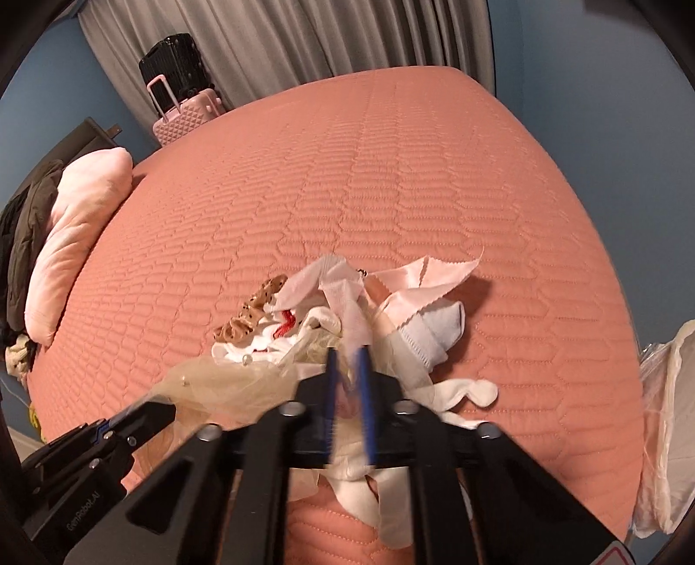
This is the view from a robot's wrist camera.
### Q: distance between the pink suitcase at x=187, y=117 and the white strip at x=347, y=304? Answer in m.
Best guess: 1.631 m.

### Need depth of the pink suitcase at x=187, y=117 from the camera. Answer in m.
The pink suitcase at x=187, y=117 sits about 1.074 m away.

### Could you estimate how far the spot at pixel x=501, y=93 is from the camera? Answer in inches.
That's 38.8 in.

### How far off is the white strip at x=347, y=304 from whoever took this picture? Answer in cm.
About 14.6 cm.

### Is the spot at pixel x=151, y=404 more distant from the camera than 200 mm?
no

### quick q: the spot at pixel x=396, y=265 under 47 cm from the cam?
yes

